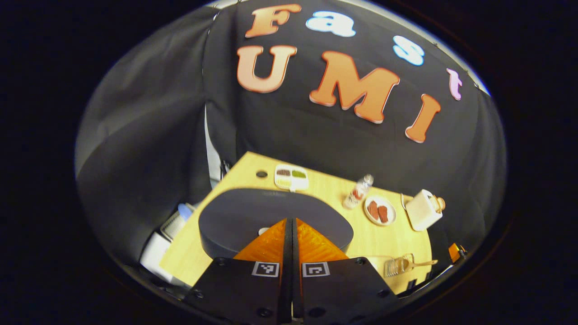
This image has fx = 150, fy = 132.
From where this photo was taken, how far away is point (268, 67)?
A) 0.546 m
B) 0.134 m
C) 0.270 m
A
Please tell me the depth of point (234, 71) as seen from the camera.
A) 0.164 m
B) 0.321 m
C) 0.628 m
C
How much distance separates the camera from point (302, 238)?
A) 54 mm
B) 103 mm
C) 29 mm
B
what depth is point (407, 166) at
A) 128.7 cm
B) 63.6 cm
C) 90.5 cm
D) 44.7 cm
B
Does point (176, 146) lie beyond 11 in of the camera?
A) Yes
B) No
A
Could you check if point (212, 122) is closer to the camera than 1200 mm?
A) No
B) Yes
B
